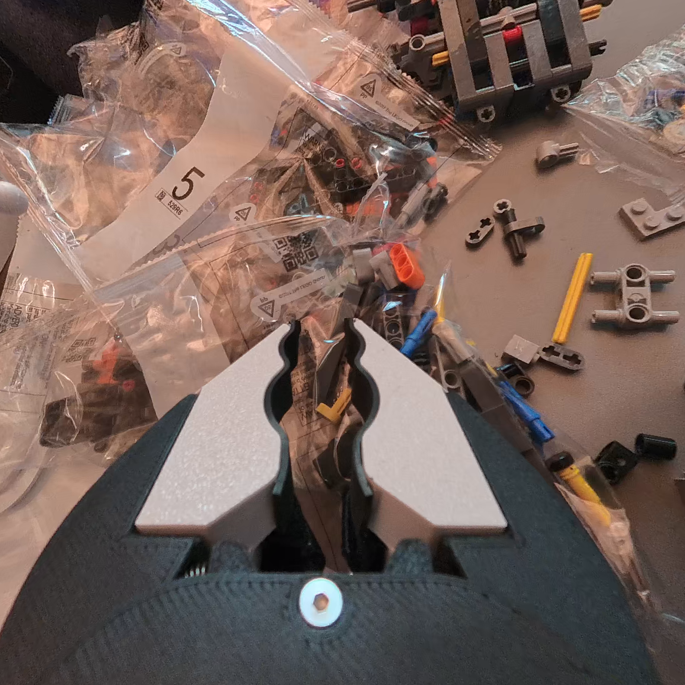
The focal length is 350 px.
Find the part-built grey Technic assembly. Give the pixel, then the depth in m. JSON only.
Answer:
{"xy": [506, 26], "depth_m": 0.170}

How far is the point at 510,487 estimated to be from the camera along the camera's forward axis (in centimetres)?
7.0

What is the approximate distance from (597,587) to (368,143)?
0.602ft

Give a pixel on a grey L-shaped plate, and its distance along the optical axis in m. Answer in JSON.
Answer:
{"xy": [653, 217], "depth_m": 0.144}

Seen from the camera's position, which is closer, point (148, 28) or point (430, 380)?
point (430, 380)

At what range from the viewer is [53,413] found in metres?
0.170

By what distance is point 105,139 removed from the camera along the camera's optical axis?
0.220 m

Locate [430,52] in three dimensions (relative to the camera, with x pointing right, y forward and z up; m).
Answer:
(0.042, 0.177, 0.137)

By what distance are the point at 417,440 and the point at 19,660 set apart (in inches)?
2.91

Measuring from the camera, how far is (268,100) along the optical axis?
181 millimetres

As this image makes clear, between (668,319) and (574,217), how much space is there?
0.181 feet

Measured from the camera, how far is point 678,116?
15.4 cm

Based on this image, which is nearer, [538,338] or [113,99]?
[538,338]

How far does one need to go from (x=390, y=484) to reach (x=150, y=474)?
0.049 m

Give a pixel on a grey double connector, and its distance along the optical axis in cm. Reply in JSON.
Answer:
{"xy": [632, 293], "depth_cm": 13.3}

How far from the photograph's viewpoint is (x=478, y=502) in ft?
0.218

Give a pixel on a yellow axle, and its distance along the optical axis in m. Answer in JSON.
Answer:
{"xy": [571, 298], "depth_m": 0.141}

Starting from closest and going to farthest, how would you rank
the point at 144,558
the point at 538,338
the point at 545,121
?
the point at 144,558
the point at 538,338
the point at 545,121

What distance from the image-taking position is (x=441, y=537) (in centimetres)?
6.1

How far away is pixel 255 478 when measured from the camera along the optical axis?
6.9 cm

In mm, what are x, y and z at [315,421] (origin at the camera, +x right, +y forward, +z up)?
(-11, 143, -34)
